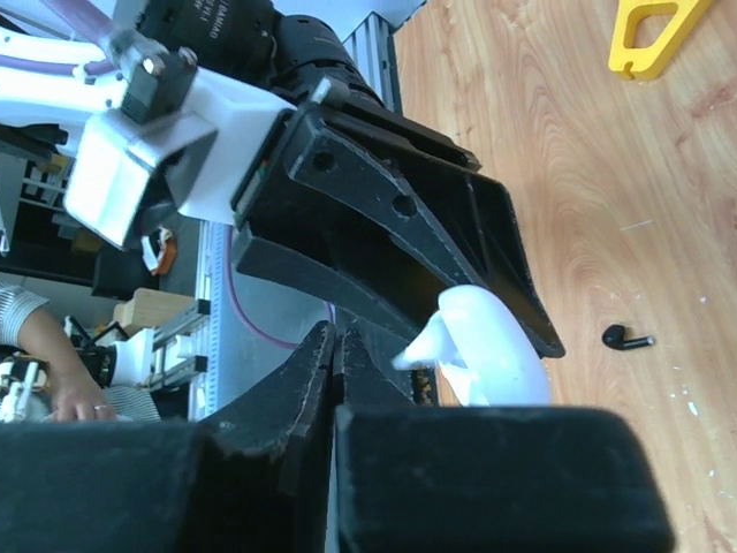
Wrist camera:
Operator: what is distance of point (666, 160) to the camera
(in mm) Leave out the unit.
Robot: 362
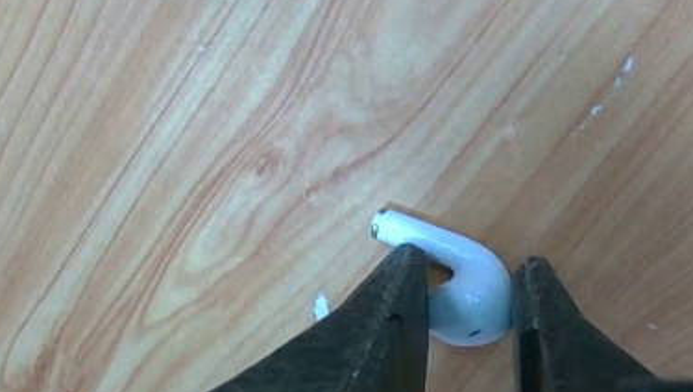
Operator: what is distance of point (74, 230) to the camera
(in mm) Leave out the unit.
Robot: 173
